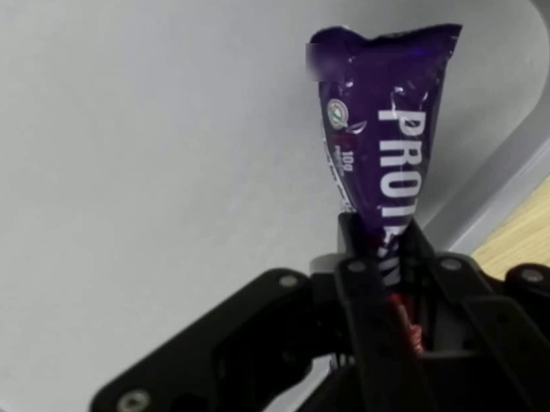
The point at <32, 375> and the point at <467, 37>: which one is nearer to the camera?
A. the point at <32, 375> B. the point at <467, 37>
B
The point at <410, 115> and the point at <216, 327>: which one is nearer to the camera?
A. the point at <410, 115> B. the point at <216, 327>
B
The point at <200, 296> and the point at <354, 332>: which one is nearer to the camera?
A. the point at <354, 332> B. the point at <200, 296>
A
